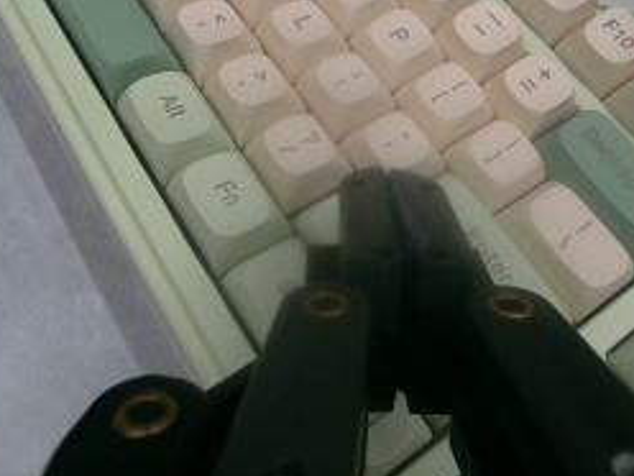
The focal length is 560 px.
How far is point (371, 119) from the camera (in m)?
0.124
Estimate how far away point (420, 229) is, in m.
0.083
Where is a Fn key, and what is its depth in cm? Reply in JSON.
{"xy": [226, 203], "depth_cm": 10.9}
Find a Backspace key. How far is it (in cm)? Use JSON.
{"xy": [622, 190], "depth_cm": 11.9}
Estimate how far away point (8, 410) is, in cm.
11.1
